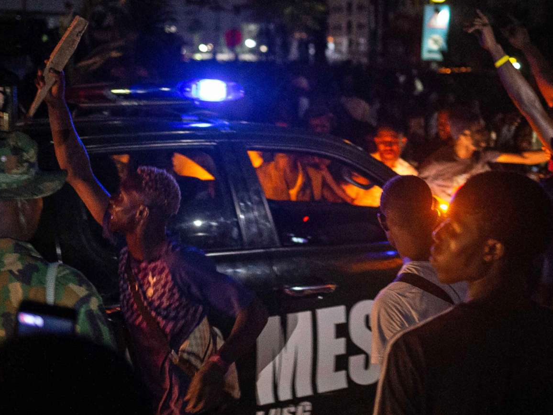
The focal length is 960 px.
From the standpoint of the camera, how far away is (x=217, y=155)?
4286 mm

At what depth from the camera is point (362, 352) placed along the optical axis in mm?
4467

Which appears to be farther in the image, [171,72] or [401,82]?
[401,82]

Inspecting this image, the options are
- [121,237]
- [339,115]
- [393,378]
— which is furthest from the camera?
[339,115]

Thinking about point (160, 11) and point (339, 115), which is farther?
point (160, 11)

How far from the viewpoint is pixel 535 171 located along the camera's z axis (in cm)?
1063

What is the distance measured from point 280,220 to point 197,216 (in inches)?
56.3

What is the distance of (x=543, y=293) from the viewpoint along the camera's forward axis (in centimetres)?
388

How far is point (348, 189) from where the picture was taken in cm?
610

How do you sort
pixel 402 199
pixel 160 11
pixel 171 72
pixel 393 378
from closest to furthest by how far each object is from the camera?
pixel 393 378 → pixel 402 199 → pixel 171 72 → pixel 160 11

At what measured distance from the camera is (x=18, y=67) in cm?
382

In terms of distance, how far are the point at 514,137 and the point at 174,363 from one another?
6.66 meters

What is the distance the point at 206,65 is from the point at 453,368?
17.9 metres

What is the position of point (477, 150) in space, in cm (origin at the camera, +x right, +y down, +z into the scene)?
(142, -41, 675)

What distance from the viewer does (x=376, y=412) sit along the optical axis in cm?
204

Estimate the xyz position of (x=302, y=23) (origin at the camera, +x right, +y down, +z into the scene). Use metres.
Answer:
(0.92, -6.51, 33.58)

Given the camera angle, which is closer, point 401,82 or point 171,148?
point 171,148

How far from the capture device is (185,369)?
3407 mm

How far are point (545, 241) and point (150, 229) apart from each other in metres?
1.57

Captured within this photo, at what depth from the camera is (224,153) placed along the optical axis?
429 centimetres

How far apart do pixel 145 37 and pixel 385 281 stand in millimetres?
16467

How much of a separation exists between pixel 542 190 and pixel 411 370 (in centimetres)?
53

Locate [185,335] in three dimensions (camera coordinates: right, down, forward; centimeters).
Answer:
(-32, 45, 341)
